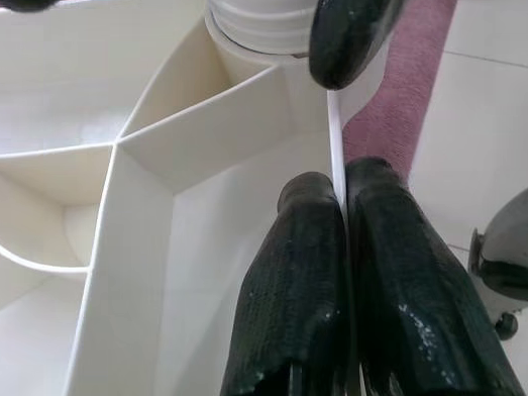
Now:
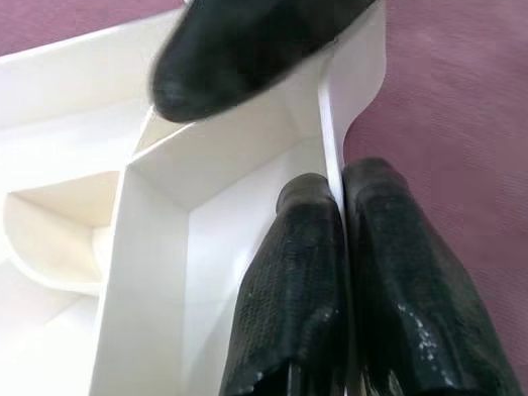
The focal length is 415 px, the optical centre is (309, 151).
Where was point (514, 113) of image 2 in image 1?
hidden
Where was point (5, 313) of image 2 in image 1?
out of view
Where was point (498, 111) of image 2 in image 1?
hidden
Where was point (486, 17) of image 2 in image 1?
out of view
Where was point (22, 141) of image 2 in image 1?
out of view
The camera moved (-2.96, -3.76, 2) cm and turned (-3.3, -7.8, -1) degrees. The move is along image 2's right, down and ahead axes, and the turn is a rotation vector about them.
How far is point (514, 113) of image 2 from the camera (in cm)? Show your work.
In image 1: hidden, so can't triangulate
Depth by eye ≈ 14.0 cm
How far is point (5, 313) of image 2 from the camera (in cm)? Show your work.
In image 1: out of view, so can't triangulate
Depth by eye ≈ 15.1 cm
